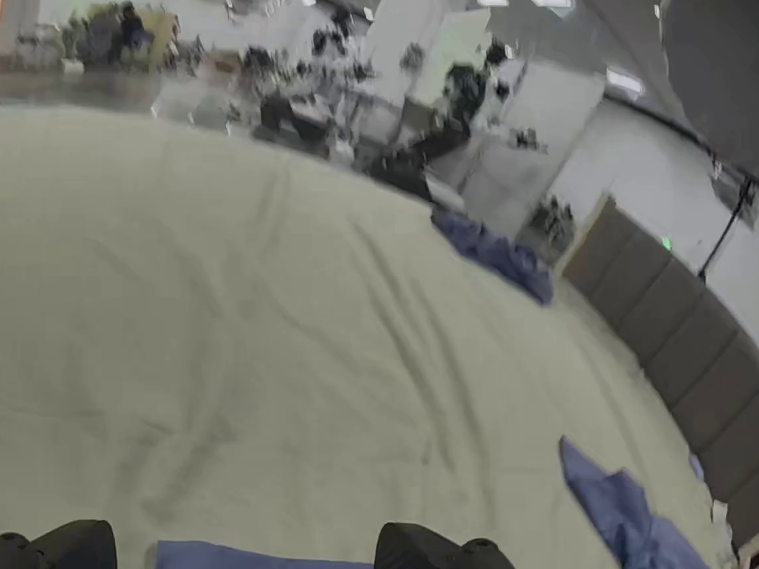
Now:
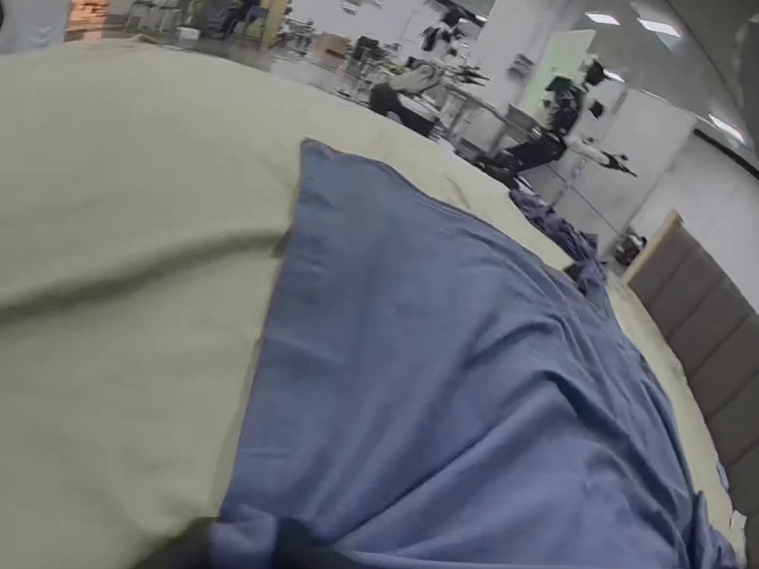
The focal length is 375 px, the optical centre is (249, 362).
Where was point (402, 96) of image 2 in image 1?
[294, 102]
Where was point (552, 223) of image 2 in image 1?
[491, 251]
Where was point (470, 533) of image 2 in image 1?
out of view
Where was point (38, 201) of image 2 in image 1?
out of view
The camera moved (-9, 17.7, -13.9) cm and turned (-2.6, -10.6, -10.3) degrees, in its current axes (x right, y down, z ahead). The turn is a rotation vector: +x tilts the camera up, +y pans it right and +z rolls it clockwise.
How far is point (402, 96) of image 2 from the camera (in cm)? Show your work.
Match in image 1: (294, 102)
Lens distortion: too large to triangulate
Estimated depth: about 304.3 cm
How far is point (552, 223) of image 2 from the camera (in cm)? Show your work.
Match in image 1: (491, 251)
Lens distortion: too large to triangulate
Estimated depth: about 64.3 cm
